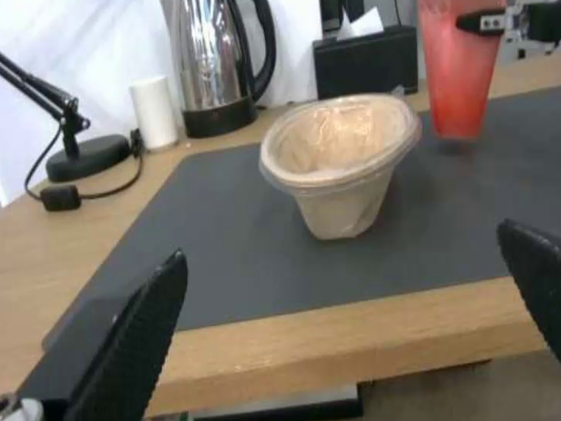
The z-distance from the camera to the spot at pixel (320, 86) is 29.9 inches.
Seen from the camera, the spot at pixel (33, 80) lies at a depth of 27.5 inches.
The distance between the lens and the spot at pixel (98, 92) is 36.9 inches.
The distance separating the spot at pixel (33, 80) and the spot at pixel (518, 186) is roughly 30.4 inches.
